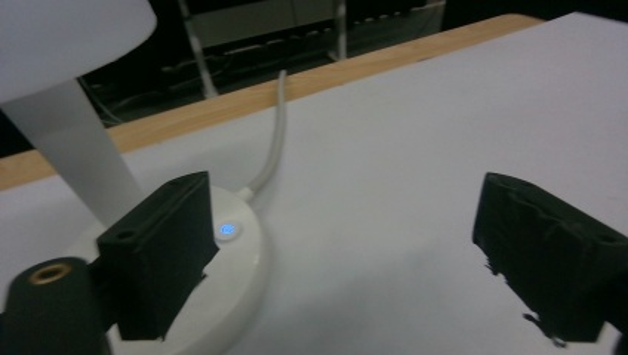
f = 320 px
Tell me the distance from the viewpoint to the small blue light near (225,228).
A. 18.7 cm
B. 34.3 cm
A. 18.7 cm
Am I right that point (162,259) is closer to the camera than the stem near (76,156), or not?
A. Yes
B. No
A. Yes
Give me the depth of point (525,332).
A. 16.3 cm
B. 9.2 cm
A. 16.3 cm
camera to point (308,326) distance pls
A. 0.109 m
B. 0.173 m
B. 0.173 m
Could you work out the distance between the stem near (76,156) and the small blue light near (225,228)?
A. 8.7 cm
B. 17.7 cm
A. 8.7 cm
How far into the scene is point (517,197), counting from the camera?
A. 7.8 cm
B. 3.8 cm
A. 7.8 cm
